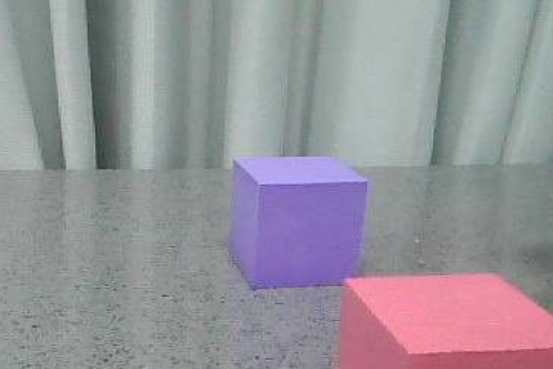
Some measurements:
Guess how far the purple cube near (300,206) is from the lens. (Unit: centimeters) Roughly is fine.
40 cm.
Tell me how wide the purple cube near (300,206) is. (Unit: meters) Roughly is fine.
0.08 m.
